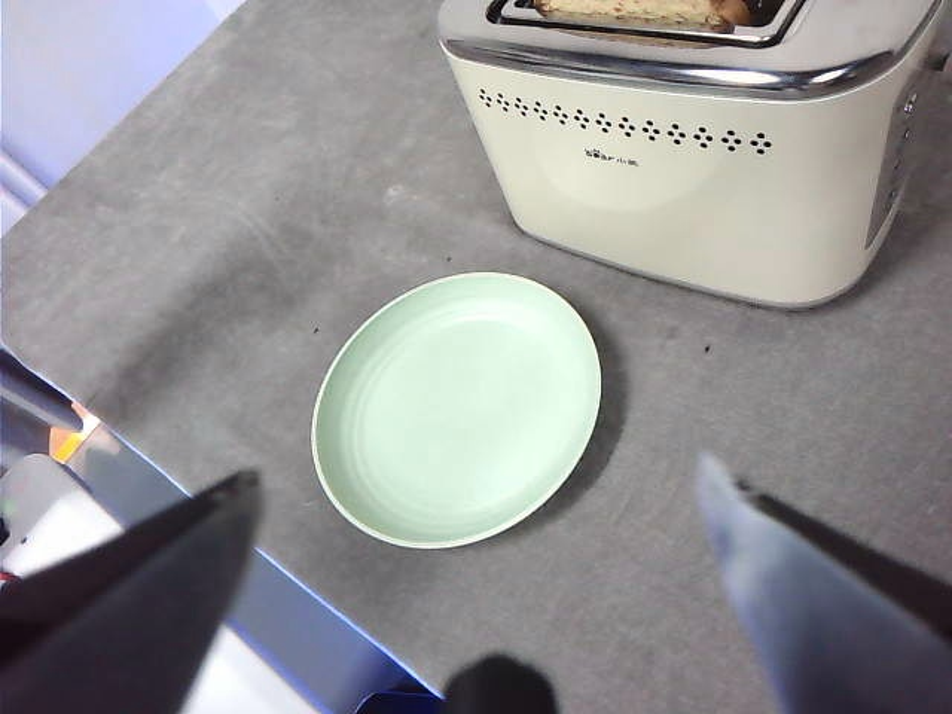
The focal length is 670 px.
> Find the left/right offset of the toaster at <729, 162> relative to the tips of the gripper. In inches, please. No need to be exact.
right: 5
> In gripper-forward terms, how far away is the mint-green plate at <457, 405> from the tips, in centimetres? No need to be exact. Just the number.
30
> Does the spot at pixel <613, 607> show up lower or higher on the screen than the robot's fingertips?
lower
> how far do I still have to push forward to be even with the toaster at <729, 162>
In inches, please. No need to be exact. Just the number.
9
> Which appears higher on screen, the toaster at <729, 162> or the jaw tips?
the toaster at <729, 162>
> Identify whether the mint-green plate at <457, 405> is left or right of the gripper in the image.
left
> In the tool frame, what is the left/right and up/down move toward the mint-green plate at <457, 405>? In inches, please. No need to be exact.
left: 1 / down: 5
